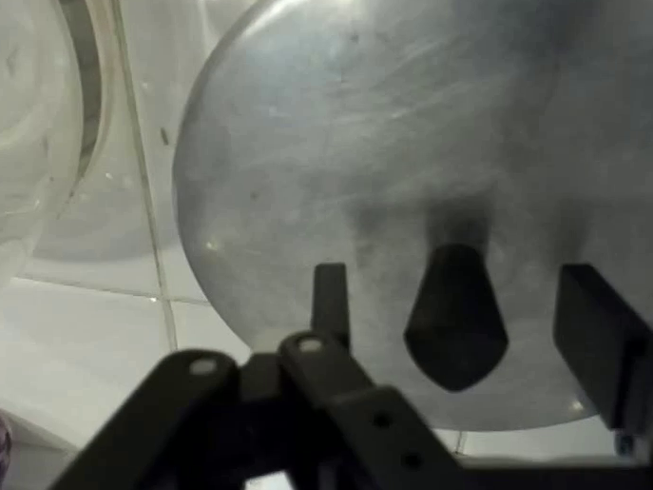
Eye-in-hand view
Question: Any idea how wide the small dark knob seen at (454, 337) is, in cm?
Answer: 2 centimetres

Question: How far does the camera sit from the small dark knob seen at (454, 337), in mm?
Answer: The camera is 154 millimetres from the small dark knob seen at (454, 337).

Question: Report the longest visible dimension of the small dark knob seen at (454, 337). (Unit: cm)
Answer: Roughly 3 centimetres at its longest.

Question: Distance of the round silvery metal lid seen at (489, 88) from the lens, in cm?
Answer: The round silvery metal lid seen at (489, 88) sits about 15 centimetres away.

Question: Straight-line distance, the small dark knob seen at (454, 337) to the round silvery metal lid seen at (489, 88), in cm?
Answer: That's roughly 6 centimetres.

